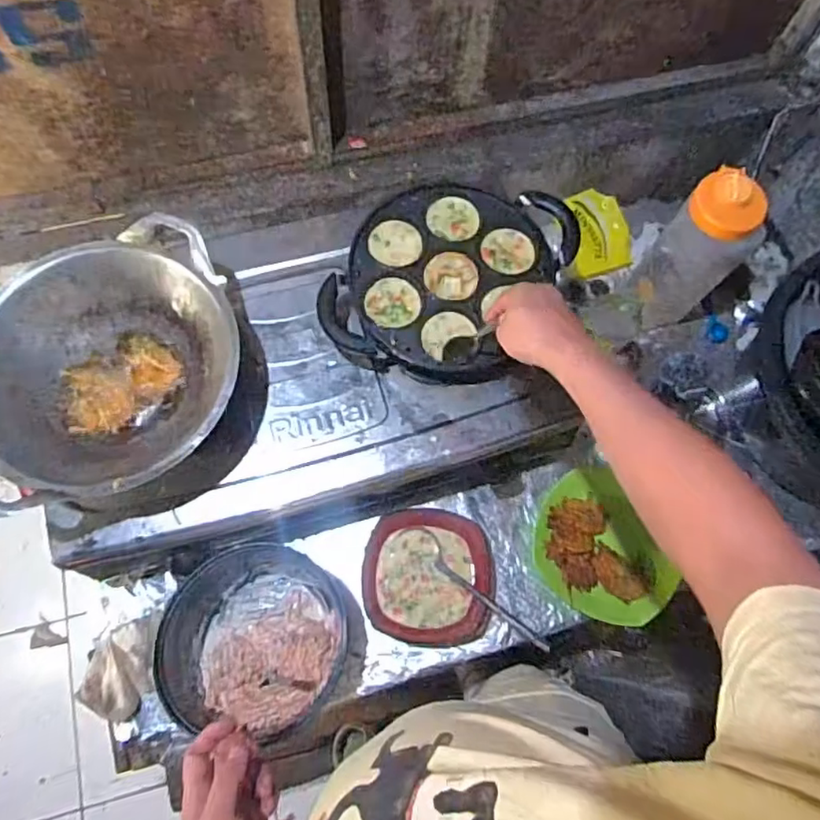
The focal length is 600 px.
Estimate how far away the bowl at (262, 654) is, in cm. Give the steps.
Edges: (257, 543), (259, 742)
Physical span ≈ 27.0 cm
Span in pixels = √((259 - 257)² + (742 - 543)²) = 199 px
Depth = focal length × physical span / span in pixels = 600 × 27.0 / 199 = 81.4 cm
